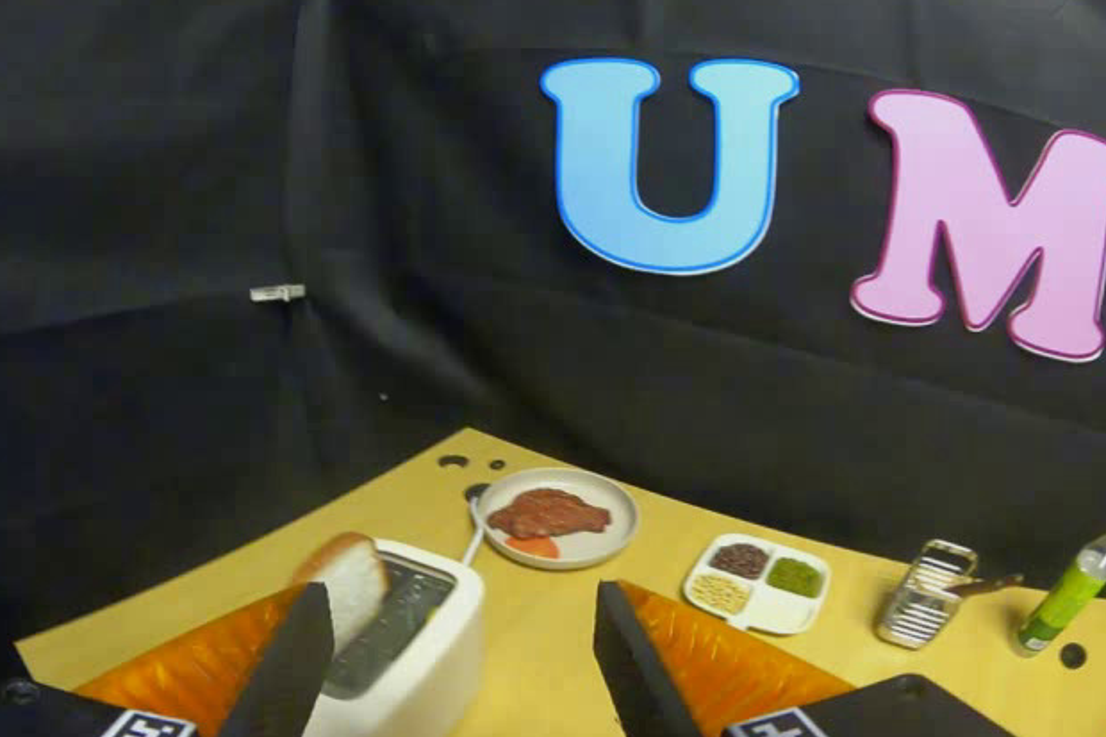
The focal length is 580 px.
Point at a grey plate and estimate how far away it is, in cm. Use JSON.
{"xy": [612, 543], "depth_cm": 66.1}
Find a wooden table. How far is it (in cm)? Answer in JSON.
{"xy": [519, 712], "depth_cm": 42.3}
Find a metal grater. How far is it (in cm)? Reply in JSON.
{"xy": [923, 591], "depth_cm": 42.1}
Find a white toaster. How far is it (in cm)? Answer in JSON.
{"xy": [395, 705], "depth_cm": 27.2}
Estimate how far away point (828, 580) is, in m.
0.523
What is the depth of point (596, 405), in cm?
83.0
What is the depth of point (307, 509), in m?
1.118
